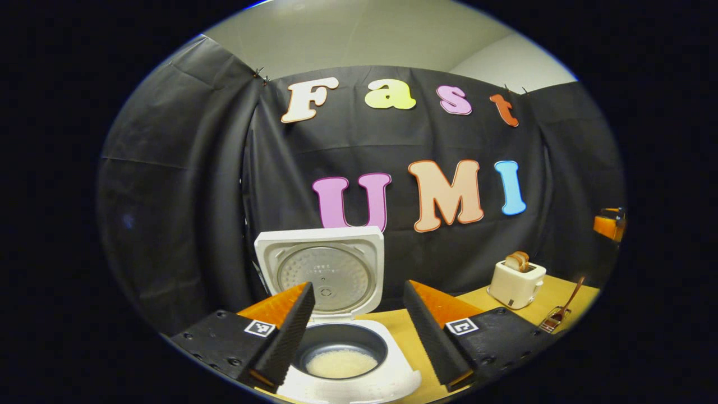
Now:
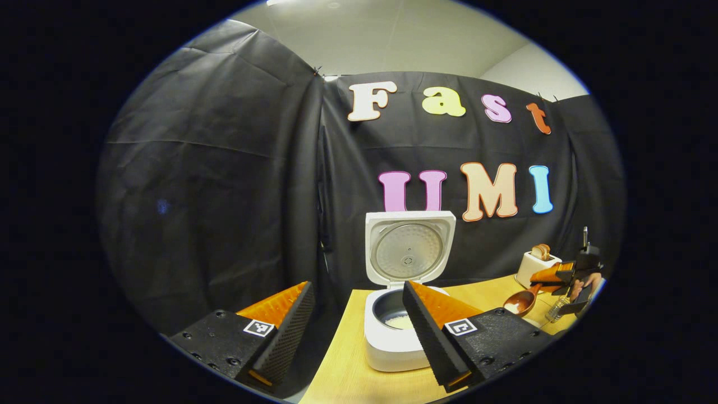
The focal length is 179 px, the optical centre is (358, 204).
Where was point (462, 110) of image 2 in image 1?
[412, 102]
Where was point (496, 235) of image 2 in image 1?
[459, 245]
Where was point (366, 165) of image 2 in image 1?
[299, 172]
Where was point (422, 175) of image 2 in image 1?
[361, 179]
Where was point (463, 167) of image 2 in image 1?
[412, 167]
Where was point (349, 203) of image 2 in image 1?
[277, 217]
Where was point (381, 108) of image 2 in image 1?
[318, 106]
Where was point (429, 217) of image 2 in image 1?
[343, 237]
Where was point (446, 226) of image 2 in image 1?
[371, 248]
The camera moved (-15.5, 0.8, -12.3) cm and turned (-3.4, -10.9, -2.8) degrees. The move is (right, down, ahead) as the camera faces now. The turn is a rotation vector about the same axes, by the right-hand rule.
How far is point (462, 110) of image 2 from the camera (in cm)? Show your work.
In image 1: (412, 102)
Lens distortion: too large to triangulate
Estimated depth ~ 71.4 cm
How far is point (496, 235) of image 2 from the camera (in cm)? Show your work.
In image 1: (459, 245)
Lens distortion: too large to triangulate
Estimated depth ~ 68.0 cm
